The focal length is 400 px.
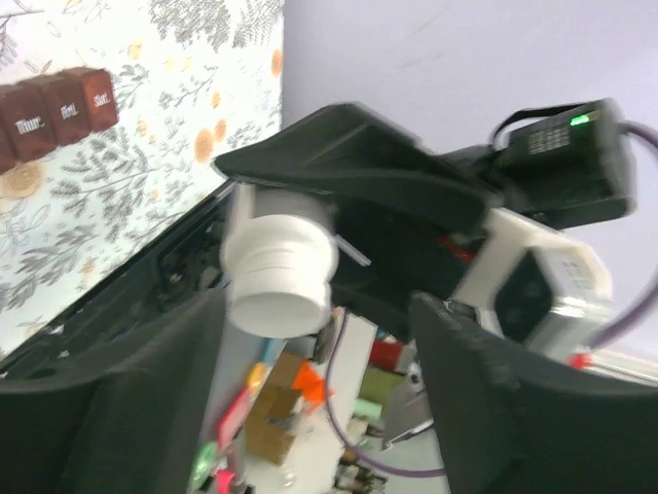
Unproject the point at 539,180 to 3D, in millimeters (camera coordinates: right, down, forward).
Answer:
(126, -40, 231)

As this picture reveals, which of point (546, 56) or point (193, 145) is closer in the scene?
point (193, 145)

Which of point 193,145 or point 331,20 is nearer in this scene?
point 193,145

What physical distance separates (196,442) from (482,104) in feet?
2.05

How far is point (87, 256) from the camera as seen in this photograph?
334 millimetres

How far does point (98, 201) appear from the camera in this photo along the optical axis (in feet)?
1.08

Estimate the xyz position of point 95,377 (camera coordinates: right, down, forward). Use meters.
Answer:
(-0.039, 0.022, 0.070)

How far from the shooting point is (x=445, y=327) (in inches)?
4.20

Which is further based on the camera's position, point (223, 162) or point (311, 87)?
point (311, 87)

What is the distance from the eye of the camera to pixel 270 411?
2181 millimetres

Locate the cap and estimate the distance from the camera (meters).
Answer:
(278, 262), 0.155 meters

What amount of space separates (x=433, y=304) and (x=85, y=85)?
0.876ft

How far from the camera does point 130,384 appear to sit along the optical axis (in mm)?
77

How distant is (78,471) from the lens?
6.5 cm

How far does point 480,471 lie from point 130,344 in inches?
3.21

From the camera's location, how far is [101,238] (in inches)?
13.51

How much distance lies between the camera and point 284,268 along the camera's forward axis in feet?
0.50

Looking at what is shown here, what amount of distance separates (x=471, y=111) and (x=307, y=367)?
210.3 centimetres
